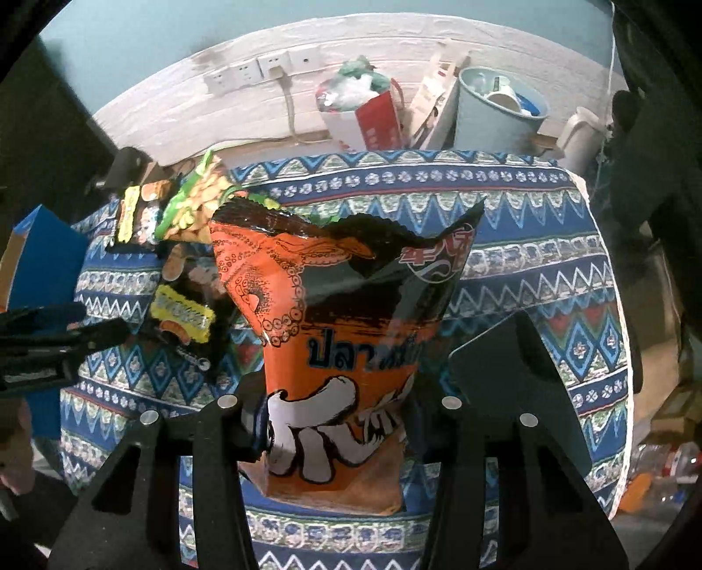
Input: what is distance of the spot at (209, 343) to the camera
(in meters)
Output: It's roughly 0.187 m from the lens.
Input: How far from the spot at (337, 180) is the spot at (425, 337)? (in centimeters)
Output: I get 18.1 cm.
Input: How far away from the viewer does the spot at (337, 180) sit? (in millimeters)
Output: I'd estimate 223 mm.
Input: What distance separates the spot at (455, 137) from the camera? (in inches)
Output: Somewhere near 24.4 in.
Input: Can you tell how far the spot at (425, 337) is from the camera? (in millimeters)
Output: It's 79 mm away.
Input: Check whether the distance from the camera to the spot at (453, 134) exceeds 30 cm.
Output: yes
